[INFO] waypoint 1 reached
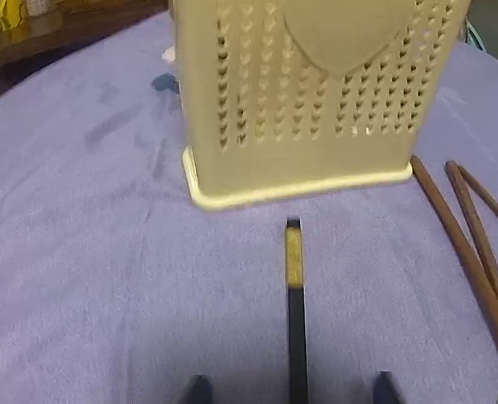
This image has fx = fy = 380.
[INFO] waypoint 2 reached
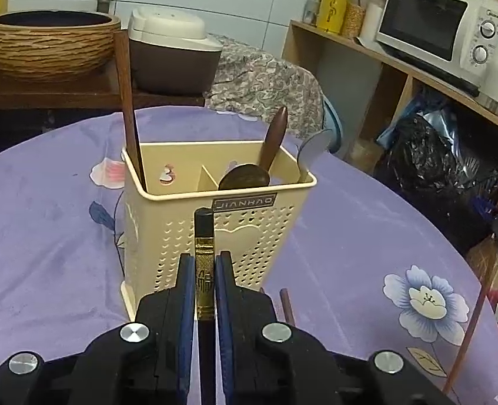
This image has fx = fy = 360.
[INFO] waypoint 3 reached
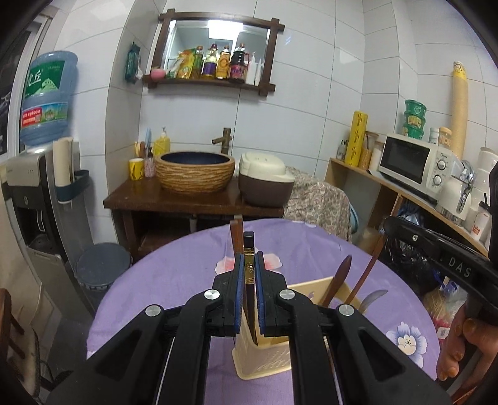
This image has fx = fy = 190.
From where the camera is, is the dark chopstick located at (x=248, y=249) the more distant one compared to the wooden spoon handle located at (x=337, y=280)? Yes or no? No.
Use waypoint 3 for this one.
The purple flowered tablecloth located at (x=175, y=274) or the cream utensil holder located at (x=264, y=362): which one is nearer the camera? The cream utensil holder.
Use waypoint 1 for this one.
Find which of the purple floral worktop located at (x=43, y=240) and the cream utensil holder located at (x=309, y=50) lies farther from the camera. The purple floral worktop.
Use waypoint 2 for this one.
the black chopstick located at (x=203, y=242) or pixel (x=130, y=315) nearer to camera The black chopstick located at (x=203, y=242).
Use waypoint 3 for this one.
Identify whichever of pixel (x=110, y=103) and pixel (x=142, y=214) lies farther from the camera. Pixel (x=142, y=214).
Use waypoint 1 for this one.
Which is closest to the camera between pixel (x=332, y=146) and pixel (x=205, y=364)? Pixel (x=205, y=364).
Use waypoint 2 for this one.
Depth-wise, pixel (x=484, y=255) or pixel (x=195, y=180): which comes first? Pixel (x=195, y=180).
